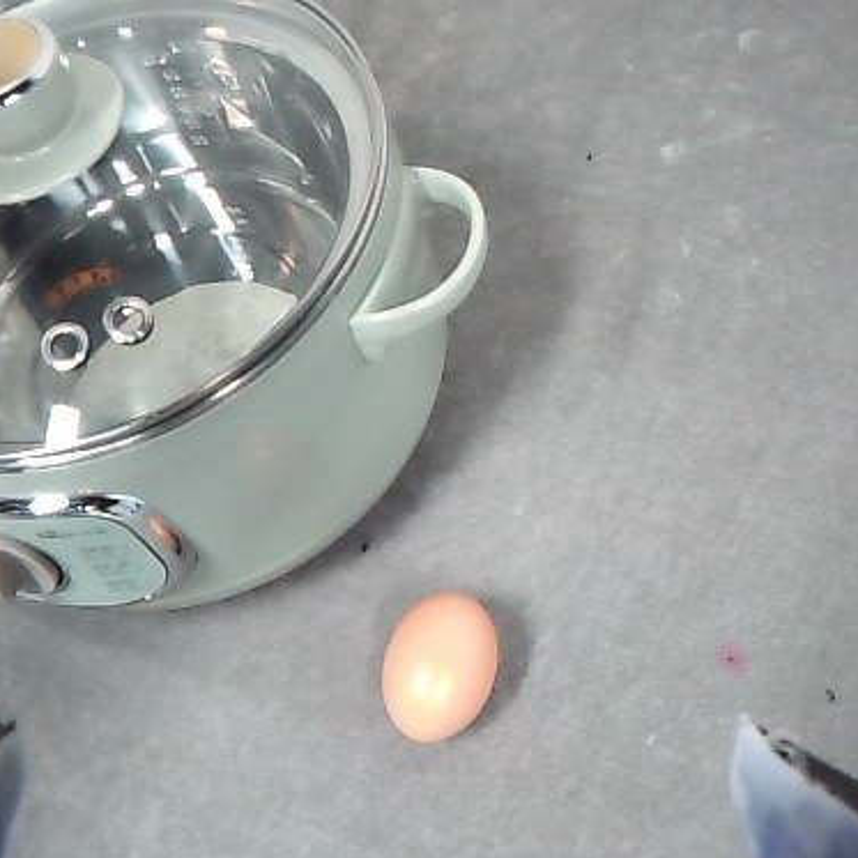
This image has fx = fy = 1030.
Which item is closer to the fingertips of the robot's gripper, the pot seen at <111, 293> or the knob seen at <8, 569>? the knob
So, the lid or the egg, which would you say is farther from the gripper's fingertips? the lid
